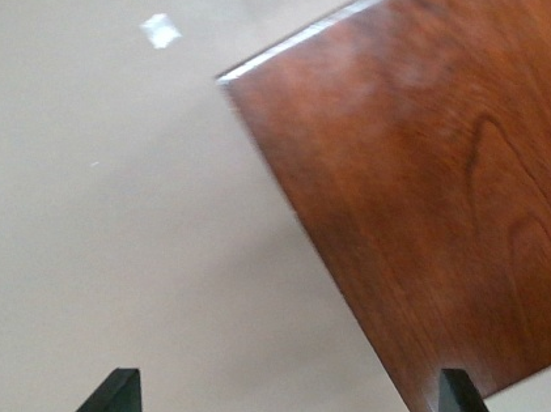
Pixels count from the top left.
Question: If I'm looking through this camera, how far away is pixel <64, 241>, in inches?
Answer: roughly 24.4 in

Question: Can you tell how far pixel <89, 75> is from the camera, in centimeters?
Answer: roughly 56.4 cm

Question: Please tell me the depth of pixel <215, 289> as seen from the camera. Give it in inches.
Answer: roughly 24.9 in

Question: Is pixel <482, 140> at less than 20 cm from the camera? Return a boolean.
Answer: false

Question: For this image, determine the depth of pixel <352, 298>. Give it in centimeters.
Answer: roughly 40.1 cm

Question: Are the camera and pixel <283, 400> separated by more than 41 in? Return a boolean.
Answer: false

